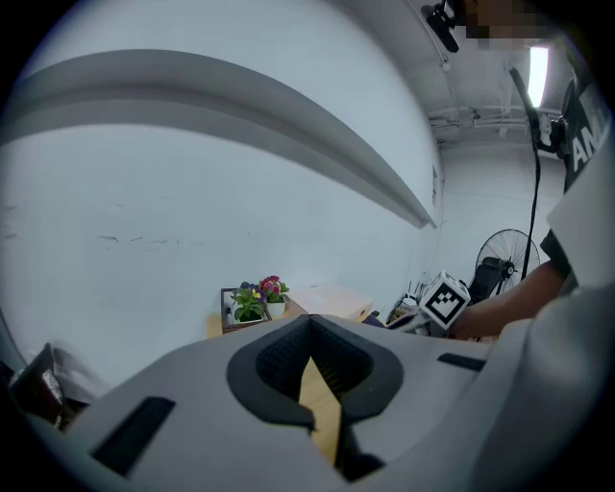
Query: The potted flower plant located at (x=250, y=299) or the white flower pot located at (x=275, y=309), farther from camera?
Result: The white flower pot sits farther back.
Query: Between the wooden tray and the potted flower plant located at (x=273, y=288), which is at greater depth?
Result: The more distant is the potted flower plant.
